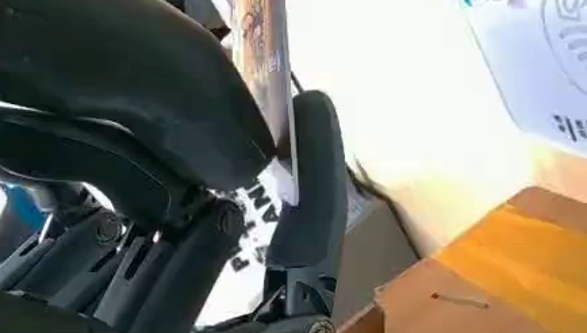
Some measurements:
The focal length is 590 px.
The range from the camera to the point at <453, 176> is 350 mm.
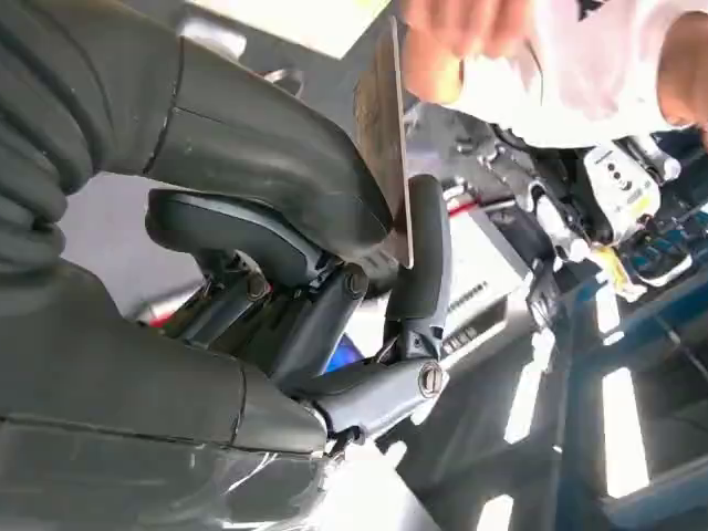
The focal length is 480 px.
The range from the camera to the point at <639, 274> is 2006 mm.
